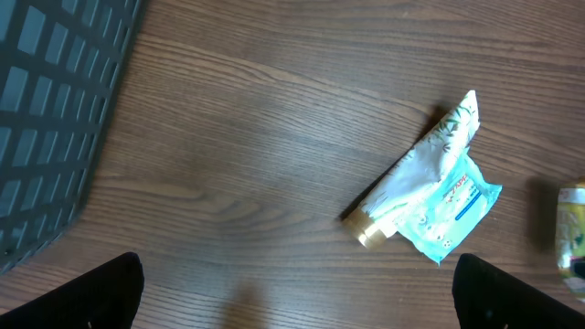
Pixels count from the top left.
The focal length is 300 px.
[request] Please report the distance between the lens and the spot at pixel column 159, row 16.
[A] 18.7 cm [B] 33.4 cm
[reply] [B]
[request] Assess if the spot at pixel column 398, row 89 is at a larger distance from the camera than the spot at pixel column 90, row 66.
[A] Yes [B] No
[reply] [A]
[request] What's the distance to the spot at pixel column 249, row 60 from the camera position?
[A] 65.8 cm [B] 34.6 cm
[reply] [B]
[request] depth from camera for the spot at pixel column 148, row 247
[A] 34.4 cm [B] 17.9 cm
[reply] [A]
